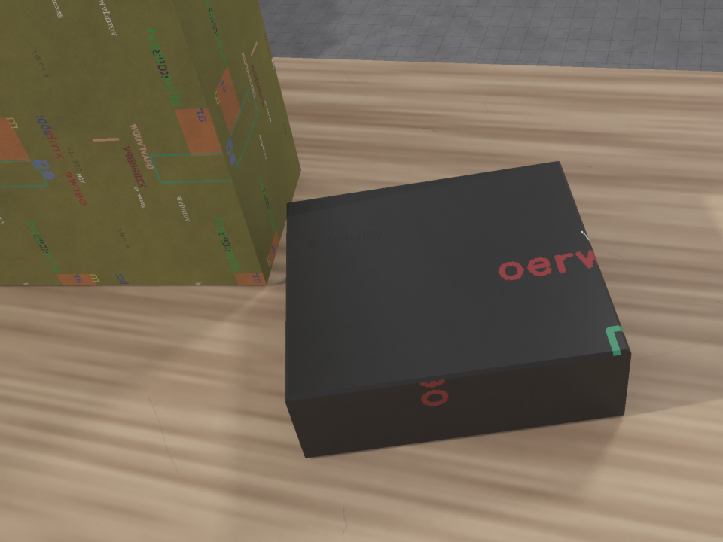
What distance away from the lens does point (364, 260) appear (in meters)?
0.227

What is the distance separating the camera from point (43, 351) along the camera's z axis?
0.258m

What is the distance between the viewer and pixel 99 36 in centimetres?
20.6

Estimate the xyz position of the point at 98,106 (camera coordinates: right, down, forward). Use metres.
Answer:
(-0.069, -0.043, 0.221)

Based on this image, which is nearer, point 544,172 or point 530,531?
point 530,531

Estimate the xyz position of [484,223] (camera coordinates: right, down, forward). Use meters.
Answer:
(0.034, -0.013, 0.231)

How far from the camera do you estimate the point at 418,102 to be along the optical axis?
0.322m

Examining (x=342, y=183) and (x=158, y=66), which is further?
(x=342, y=183)

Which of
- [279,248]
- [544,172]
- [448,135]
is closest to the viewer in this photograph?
[544,172]

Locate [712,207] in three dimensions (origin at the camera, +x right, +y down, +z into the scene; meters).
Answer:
(0.107, -0.020, 0.259)

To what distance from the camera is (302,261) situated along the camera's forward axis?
0.231 meters

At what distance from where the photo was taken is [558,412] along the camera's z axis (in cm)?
20.8

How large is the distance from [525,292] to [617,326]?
24mm

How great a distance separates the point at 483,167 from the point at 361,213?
0.216ft

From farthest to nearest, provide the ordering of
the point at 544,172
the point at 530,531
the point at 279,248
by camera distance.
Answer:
1. the point at 279,248
2. the point at 544,172
3. the point at 530,531

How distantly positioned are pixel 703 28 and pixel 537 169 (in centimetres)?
197.4

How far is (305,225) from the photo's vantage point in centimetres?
24.1

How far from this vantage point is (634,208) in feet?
0.864

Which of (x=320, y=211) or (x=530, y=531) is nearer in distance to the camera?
(x=530, y=531)

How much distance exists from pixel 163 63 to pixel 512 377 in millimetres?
114

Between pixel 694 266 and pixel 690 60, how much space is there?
1.844 m

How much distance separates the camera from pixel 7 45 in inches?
8.33

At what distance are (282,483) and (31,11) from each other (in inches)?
5.15
